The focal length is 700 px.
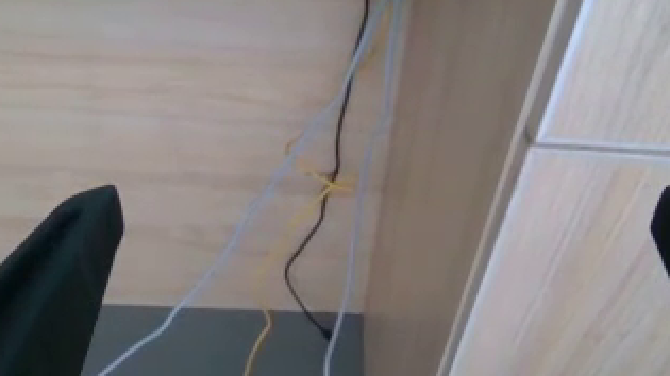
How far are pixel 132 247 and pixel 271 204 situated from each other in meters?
0.260

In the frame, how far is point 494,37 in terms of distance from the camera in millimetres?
465

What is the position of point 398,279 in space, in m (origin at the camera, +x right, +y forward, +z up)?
(0.075, 0.845, -0.111)

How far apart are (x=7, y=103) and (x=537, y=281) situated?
0.830 meters

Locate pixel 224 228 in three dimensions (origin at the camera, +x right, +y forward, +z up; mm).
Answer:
(-181, 1175, -69)

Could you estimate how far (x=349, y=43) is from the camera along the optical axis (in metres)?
0.941

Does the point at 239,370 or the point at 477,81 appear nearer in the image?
the point at 477,81

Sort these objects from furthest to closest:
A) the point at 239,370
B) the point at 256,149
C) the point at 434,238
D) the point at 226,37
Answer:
the point at 239,370 → the point at 256,149 → the point at 226,37 → the point at 434,238

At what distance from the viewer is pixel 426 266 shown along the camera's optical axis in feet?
2.168

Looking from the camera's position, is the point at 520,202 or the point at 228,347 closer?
the point at 520,202

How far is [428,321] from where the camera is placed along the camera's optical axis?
0.628m

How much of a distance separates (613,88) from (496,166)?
91mm

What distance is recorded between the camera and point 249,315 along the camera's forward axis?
1287 mm

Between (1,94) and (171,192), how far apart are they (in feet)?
0.899

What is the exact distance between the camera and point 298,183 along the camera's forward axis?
1.103 metres

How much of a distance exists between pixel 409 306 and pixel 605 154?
382 millimetres

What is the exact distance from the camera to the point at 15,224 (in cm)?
118.1

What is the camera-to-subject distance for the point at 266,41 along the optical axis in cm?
94.4

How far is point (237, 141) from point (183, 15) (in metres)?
0.202

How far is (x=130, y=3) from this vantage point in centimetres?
91.6

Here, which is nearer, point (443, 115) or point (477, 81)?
point (477, 81)

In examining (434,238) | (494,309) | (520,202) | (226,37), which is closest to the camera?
(520,202)

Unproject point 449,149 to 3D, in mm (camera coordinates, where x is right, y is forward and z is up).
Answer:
(92, 580, 29)
